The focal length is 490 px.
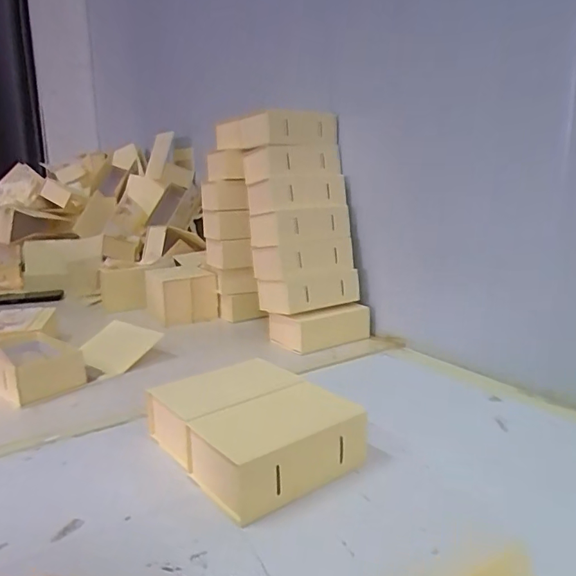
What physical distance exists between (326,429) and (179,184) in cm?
130.8

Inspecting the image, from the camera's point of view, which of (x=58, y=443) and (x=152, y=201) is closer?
(x=58, y=443)

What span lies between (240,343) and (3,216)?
2.985 feet

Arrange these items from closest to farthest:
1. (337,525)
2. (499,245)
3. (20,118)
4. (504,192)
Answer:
(337,525)
(504,192)
(499,245)
(20,118)

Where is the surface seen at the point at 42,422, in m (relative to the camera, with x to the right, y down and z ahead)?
(-0.320, 0.176, 0.633)

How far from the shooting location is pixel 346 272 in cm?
89.7

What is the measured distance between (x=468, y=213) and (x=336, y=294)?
0.874 feet

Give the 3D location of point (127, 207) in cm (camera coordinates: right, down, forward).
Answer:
(-46.9, -23.4, 141.9)

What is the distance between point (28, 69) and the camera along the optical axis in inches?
95.84

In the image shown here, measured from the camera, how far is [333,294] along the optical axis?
87.5 cm

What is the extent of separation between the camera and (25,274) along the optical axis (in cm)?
135.9

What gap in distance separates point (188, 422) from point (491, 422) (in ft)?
1.232

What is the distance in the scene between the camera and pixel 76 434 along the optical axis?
595 mm

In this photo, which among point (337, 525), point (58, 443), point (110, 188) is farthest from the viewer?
point (110, 188)

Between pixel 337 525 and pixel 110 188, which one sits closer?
pixel 337 525

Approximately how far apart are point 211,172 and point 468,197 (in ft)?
1.744

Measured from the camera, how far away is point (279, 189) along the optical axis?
888 mm

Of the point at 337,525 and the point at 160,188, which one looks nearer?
the point at 337,525

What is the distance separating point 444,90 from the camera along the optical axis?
46.1 centimetres

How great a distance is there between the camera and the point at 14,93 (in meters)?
2.367

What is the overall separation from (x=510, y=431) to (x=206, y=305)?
0.678m

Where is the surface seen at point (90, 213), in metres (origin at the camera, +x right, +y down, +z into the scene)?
(-0.639, -0.243, 1.575)

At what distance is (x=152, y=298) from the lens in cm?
118.7
